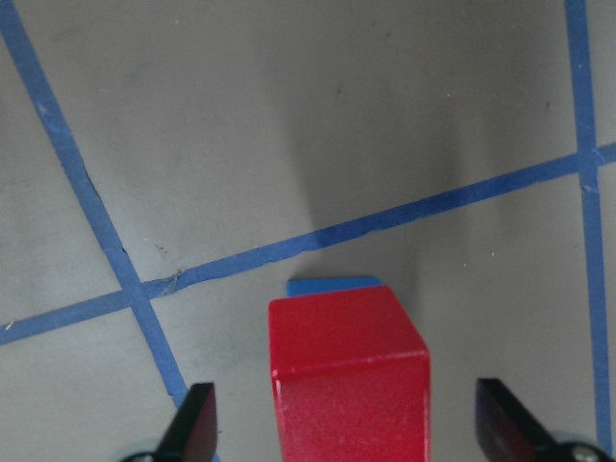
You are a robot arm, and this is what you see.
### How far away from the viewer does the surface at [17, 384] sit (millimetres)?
233

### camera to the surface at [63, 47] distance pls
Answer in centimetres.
19

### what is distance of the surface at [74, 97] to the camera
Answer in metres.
0.19

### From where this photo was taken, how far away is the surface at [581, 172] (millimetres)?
226

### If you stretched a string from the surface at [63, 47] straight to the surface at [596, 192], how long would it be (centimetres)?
26

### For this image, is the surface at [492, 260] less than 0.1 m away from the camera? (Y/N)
N

